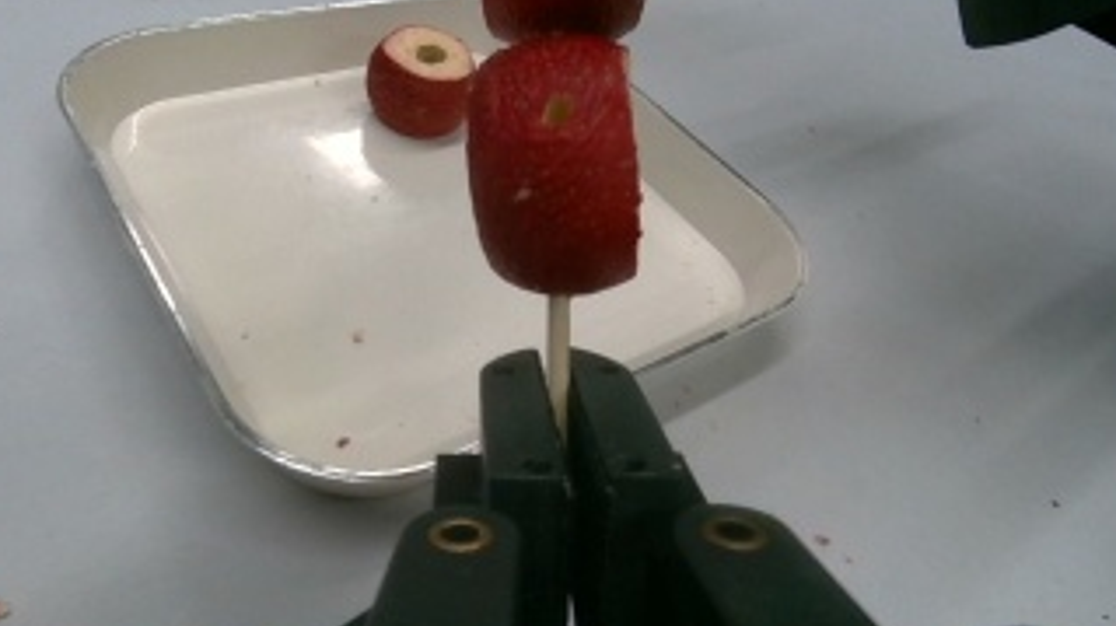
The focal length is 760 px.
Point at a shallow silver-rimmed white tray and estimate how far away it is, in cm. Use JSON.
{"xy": [295, 215], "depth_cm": 18.8}
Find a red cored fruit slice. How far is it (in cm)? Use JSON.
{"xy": [554, 159], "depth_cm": 7.0}
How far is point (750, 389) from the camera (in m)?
0.18
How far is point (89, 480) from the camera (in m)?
0.14
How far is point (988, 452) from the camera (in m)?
0.18
